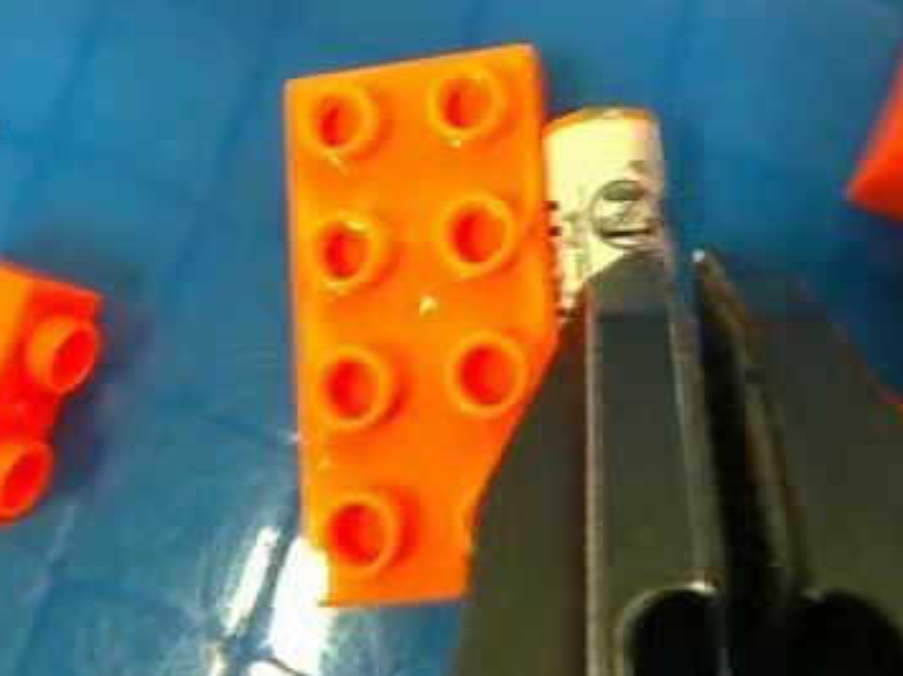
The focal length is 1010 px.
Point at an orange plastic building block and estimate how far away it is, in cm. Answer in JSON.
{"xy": [426, 321], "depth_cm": 11.8}
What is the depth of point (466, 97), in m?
0.126
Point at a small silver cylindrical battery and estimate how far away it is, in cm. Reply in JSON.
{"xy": [606, 163], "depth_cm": 12.2}
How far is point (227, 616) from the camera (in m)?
0.127
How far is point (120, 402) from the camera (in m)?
0.136
